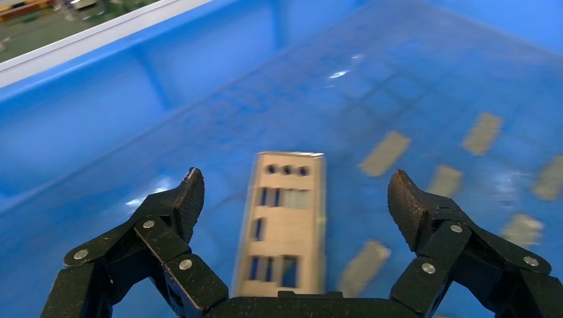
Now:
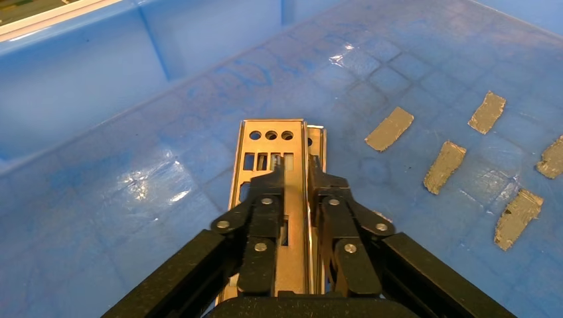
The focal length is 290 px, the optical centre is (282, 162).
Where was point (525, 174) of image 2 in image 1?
[523, 197]
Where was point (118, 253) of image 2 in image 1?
hidden
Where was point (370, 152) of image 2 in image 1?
[367, 178]
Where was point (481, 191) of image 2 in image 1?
[478, 217]
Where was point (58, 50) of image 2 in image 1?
[56, 90]
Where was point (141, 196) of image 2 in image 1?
hidden
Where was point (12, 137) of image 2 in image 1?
[13, 175]
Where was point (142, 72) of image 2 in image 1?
[139, 104]
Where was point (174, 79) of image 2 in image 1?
[171, 108]
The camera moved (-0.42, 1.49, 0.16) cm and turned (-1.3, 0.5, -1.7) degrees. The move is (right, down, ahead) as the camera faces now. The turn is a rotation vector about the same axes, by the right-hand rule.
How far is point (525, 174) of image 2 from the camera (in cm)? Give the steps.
In image 1: (523, 197)
Lens distortion: small
With the camera's turn undone = (523, 197) rotated by (1.3, -0.5, 1.7) degrees = (517, 197)
Disparity in y = 197 - 174 = 23 px
Pixels from centre = 197 - 162 = 35 px
Depth = (focal length * move down - pixels from centre * move ahead) / disparity = (290 * 1.49 - 35 * 0.16) / 23 = (432.1 - 5.6) / 23 = 426.5 / 23 = 18.5 cm
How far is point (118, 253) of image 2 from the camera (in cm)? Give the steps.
In image 1: hidden, so can't triangulate
Estimated depth ~ 15.8 cm
